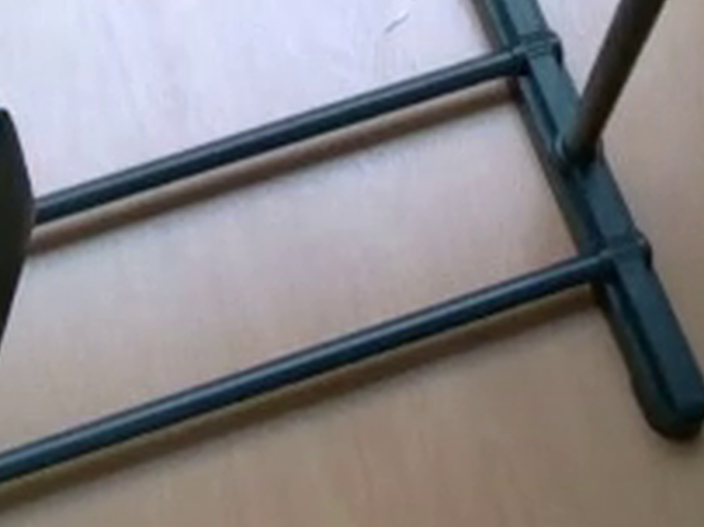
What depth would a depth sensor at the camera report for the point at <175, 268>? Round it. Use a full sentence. The depth at the point at <175, 268> is 30 in.
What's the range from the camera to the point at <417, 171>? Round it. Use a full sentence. The depth of the point at <417, 171> is 31 in.
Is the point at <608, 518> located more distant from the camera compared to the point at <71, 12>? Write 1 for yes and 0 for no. 0
